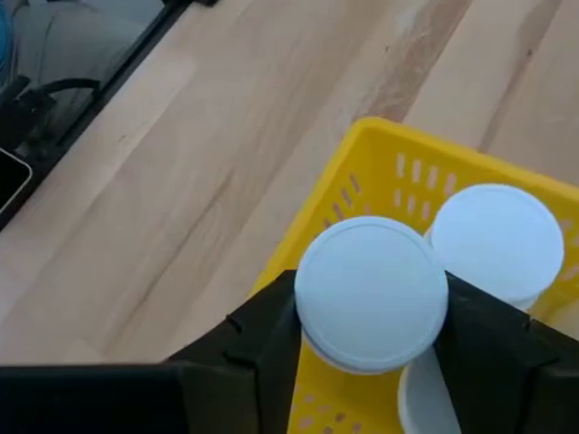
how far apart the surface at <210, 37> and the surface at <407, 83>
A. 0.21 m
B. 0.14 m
B

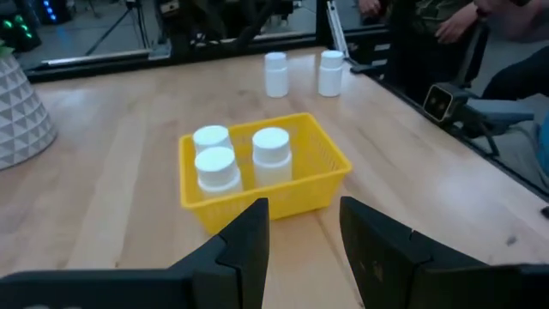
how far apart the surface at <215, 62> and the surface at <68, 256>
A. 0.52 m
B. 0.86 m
A

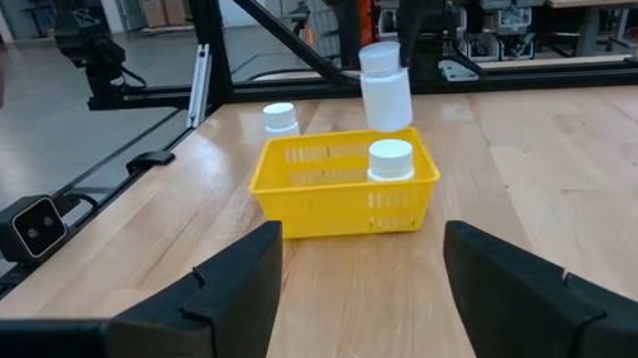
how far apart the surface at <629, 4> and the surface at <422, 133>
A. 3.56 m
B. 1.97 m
B

